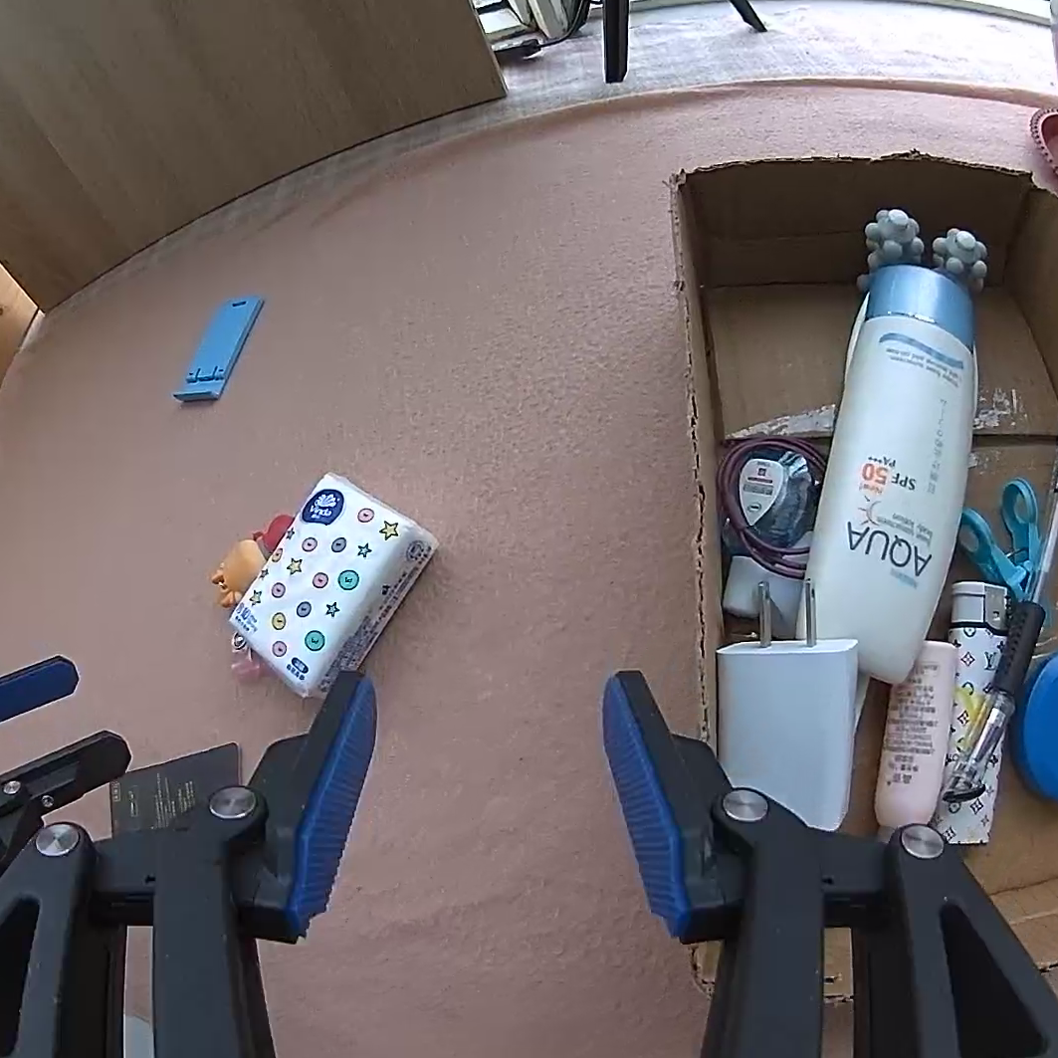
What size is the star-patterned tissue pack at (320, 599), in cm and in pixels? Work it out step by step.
Physical size ≈ 7.5 cm
Endpoints: (274, 671), (384, 504)
Apparent size = √((384 − 274)² + (671 − 504)²) = 200 px
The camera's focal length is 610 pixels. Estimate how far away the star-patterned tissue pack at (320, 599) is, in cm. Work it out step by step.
Distance = focal length × physical size / apparent size = 610 × 7.5 / 200 = 22.9 cm
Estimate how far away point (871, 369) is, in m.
0.16
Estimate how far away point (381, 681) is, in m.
0.23
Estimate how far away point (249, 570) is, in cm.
25.2
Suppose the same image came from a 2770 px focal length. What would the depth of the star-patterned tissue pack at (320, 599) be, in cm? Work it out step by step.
Distance = focal length × physical size / apparent size = 2770 × 7.5 / 200 = 103.9 cm
